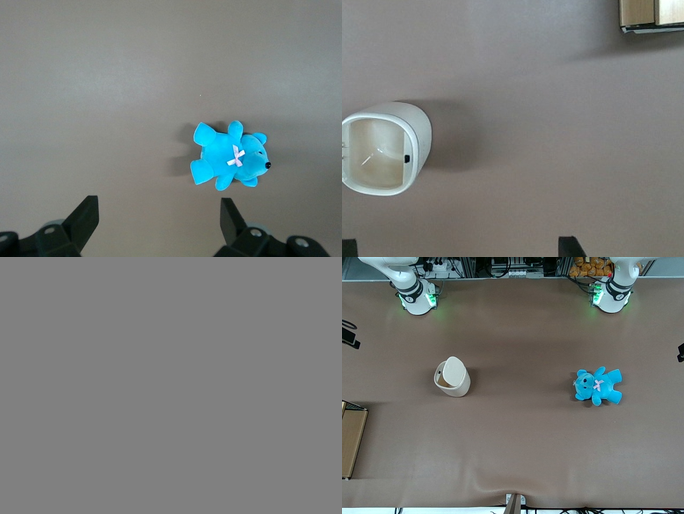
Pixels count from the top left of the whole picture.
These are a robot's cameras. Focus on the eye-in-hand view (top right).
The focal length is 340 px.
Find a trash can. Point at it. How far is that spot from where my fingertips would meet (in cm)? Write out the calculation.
Where the fingertips would meet: at (461, 234), depth ≈ 15.5 cm
Trash can: at (418, 136), depth ≈ 53.2 cm
Ahead = object depth - fingertip depth = 53.2 - 15.5 = 37.7 cm
Right of the fingertips ≈ -9.1 cm
Down from the fingertips ≈ -2.4 cm
Distance = √(ahead² + right² + down²) = √(37.7² + (-9.1)² + (-2.4)²) = 38.9 cm
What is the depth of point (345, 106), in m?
0.645
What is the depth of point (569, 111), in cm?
61.2
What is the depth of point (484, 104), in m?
0.621
